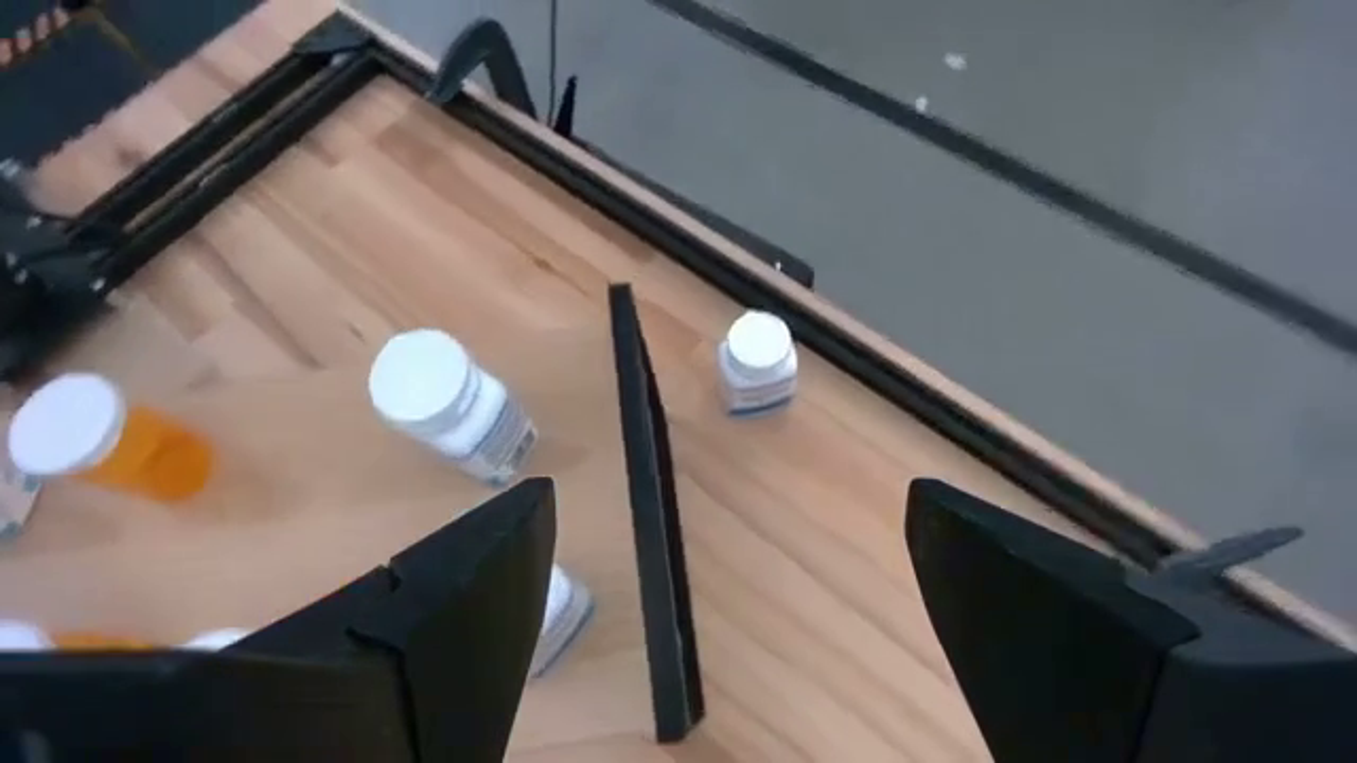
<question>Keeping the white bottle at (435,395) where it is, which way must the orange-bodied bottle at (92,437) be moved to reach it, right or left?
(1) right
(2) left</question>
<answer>(1) right</answer>
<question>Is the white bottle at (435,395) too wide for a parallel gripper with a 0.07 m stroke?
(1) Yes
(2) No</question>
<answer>(2) No</answer>
